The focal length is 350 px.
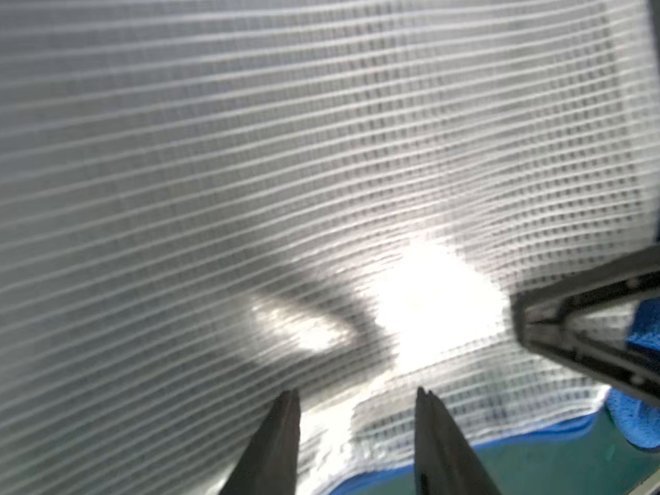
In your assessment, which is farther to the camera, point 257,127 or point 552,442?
point 552,442

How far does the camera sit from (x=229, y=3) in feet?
0.227

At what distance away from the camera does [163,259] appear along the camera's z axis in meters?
0.079

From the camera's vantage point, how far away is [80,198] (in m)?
0.071

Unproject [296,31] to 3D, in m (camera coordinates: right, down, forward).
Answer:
(-0.007, -0.044, 0.074)

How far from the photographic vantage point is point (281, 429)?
0.085 m

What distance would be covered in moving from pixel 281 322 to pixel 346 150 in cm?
4.4

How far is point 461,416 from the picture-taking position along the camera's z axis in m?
0.132

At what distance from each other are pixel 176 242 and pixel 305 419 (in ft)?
0.196

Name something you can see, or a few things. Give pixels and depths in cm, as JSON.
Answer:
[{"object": "document bag", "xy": [245, 131], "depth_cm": 7.7}]

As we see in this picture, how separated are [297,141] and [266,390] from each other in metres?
0.061

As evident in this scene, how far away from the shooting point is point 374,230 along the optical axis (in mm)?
93

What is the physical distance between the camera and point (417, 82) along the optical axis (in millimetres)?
84

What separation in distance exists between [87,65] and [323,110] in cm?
4.5

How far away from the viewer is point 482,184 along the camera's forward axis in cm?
9.7

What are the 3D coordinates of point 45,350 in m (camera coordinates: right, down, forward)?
(-0.055, 0.018, 0.076)

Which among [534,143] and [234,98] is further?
[534,143]

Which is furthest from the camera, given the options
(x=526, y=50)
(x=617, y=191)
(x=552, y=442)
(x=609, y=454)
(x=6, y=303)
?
(x=609, y=454)
